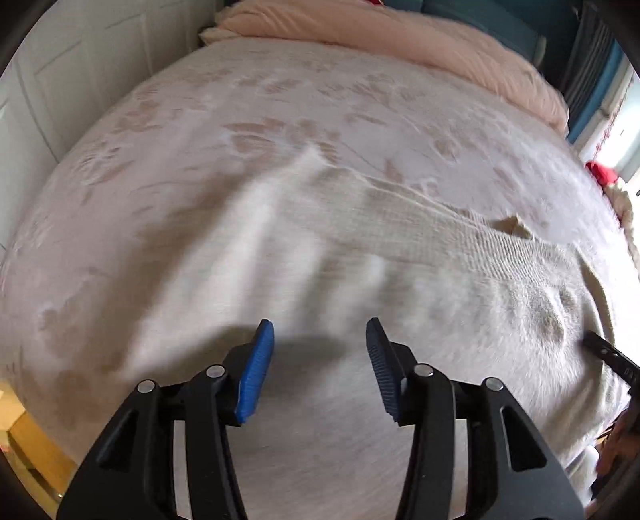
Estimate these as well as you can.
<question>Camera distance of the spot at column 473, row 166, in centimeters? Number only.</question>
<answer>28.7</answer>
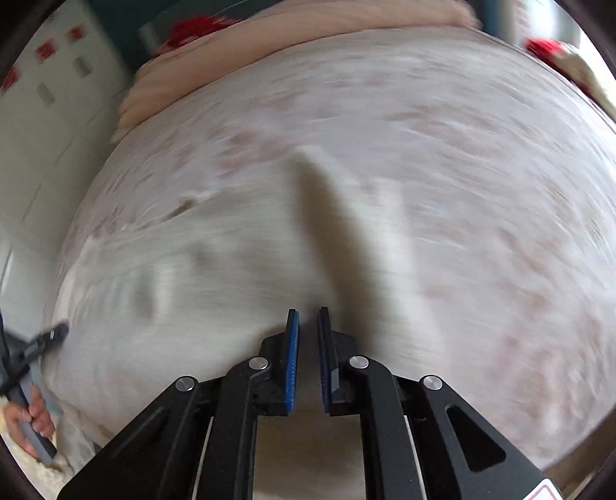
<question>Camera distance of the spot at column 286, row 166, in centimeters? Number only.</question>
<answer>23.4</answer>
